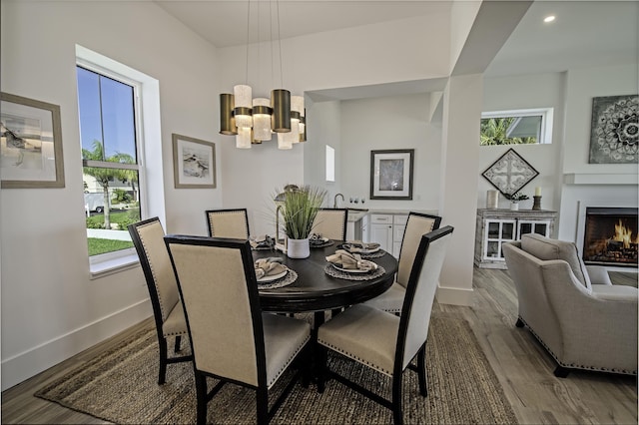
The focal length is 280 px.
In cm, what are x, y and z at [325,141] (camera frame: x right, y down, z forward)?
(10, -114, 445)

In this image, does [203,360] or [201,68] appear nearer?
[203,360]

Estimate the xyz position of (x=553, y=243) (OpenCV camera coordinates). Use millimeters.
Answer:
(1632, 219, 1952)

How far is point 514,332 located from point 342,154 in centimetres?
403

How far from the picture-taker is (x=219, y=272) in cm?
115

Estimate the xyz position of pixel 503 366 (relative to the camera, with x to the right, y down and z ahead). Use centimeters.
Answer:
(129, 108, 196)

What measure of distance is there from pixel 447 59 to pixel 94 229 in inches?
145

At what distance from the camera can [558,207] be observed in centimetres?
434

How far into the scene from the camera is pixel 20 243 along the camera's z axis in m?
1.79

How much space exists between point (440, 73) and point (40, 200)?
3543 millimetres

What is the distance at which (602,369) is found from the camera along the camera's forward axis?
179 cm

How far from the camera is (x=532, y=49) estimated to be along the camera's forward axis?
3529 millimetres

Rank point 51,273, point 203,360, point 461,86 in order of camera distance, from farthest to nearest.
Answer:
1. point 461,86
2. point 51,273
3. point 203,360

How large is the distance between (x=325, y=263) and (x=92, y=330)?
1.96 m

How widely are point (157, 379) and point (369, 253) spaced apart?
1.63 metres

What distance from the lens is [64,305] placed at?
204 cm

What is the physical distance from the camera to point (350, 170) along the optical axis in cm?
557

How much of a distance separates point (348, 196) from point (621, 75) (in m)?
4.39

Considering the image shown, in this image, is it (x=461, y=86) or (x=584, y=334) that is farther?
(x=461, y=86)

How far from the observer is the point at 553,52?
3613mm

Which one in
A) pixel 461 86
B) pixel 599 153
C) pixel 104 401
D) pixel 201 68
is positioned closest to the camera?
pixel 104 401

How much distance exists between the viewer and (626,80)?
4016mm

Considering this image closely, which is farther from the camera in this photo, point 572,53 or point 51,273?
point 572,53
